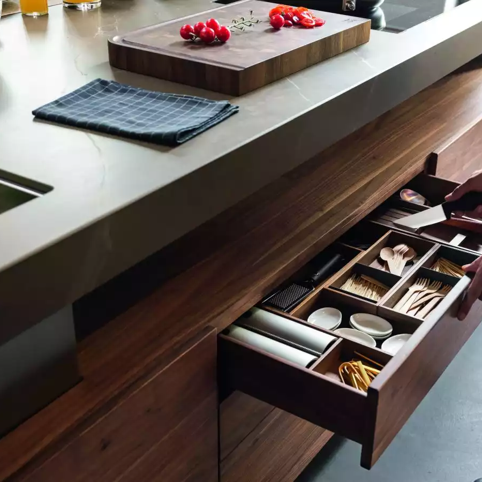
The Euclidean distance from the white ceramic bowl seen at (x=371, y=325) to the blue checkered kitchen towel seen at (x=136, y=113) measures 0.65 metres.
Measured from the camera, the metal knife seen at (x=449, y=209) is 2.53 metres away.
In camera coordinates, the spot at (x=386, y=67) has a depth of 2.27 metres.
The depth at the white ceramic bowl seen at (x=371, y=325) is 2.22 metres.
